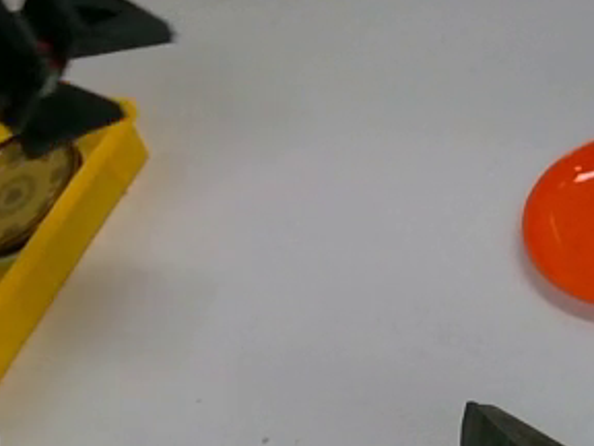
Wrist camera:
Given the surface at (460, 362) and the surface at (56, 411), the farther one from the lens is the surface at (56, 411).
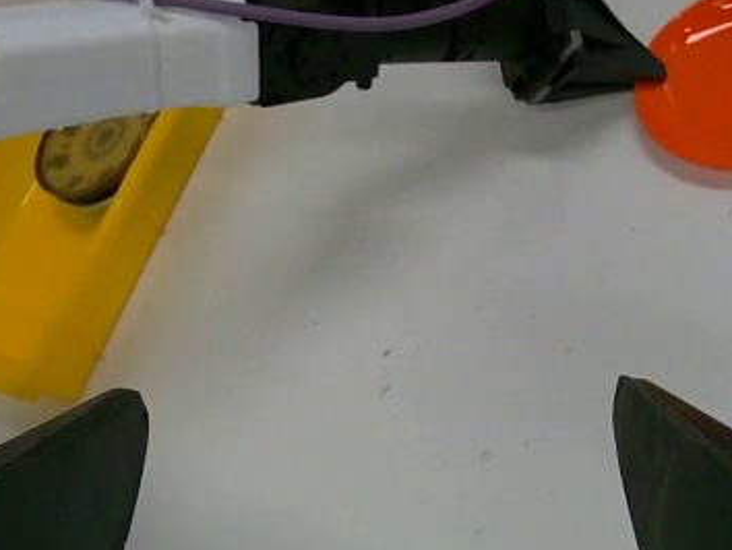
Given the surface at (294, 400) and the surface at (553, 495), the farther one from the lens is the surface at (294, 400).
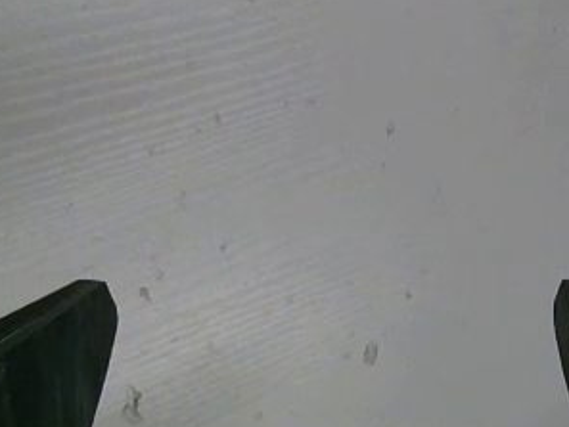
Given the surface at (98, 391) and the surface at (56, 67), the farther one from the lens is the surface at (56, 67).
